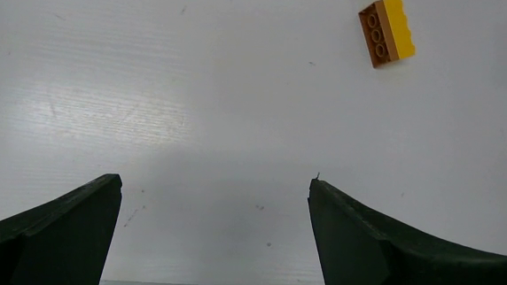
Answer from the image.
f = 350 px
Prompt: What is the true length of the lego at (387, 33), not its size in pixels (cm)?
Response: The estimated length of the lego at (387, 33) is 6.3 centimeters.

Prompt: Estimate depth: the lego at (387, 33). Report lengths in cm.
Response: From the viewpoint of this photo, the lego at (387, 33) is 35.0 centimeters away.

